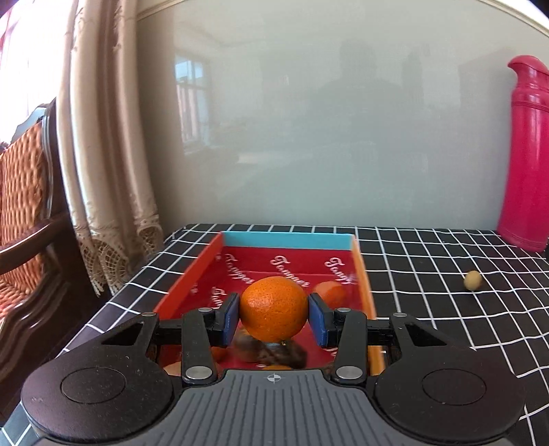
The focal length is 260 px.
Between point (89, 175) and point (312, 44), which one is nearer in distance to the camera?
point (312, 44)

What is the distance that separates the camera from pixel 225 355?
0.675 ft

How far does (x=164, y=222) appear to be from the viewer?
605 millimetres

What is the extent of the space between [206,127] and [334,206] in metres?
0.311

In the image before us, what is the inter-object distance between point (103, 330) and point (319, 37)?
57.7 cm

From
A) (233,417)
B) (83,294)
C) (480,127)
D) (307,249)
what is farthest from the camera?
(83,294)

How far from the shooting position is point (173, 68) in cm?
44.7

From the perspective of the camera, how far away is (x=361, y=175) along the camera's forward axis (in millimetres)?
465

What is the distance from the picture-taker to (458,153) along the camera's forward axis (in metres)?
0.396

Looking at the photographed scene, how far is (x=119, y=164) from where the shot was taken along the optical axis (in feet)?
1.542

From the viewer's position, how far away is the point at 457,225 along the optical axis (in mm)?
449

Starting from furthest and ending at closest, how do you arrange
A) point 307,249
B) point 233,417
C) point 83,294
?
point 83,294 > point 307,249 > point 233,417

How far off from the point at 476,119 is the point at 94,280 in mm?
904

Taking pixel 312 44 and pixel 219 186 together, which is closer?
pixel 312 44

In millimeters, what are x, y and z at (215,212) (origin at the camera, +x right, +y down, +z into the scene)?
(-132, -54, 564)

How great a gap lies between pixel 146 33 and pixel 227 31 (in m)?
0.225

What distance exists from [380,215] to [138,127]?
0.536 m

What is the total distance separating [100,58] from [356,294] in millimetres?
634

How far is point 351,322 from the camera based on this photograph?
0.294 feet

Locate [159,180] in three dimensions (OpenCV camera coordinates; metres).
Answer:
(-0.276, -0.136, 0.562)

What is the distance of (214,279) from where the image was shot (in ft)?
0.993

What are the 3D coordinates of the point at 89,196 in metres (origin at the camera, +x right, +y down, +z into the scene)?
(-0.375, -0.081, 0.419)

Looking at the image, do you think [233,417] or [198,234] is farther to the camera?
[198,234]
